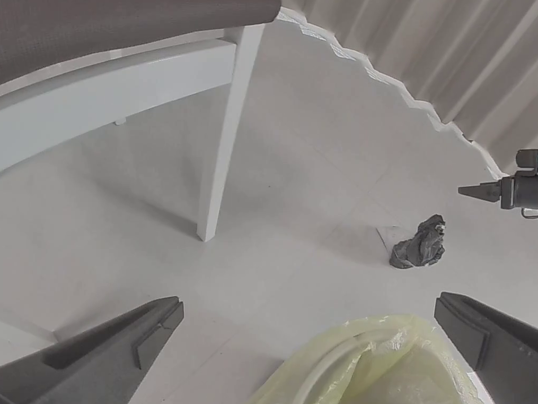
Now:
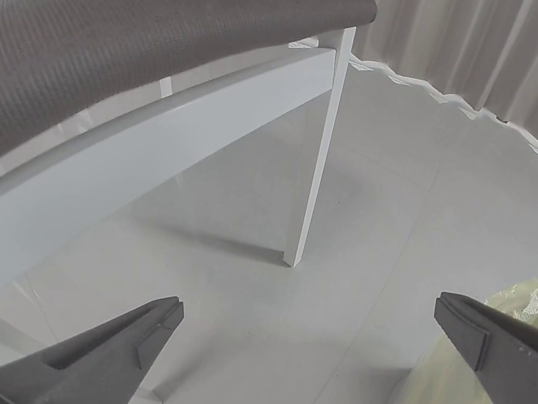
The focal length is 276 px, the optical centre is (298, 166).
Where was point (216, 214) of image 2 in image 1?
[146, 176]
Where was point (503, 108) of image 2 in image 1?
[471, 127]
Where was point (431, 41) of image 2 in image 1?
[415, 44]
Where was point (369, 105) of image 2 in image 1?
[334, 95]
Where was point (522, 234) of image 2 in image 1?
[451, 256]
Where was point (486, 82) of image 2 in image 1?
[460, 97]
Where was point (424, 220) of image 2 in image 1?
[351, 221]
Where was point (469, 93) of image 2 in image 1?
[441, 104]
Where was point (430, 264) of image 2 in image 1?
[344, 266]
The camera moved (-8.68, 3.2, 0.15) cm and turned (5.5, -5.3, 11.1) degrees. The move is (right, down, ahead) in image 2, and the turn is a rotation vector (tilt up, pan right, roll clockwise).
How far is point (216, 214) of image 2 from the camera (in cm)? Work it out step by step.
Match in image 1: (146, 176)
Lens distortion: too large to triangulate
Estimated depth ≈ 56.6 cm
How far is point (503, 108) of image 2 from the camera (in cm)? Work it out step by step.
Match in image 1: (471, 127)
Lens distortion: too large to triangulate
Estimated depth ≈ 110.6 cm
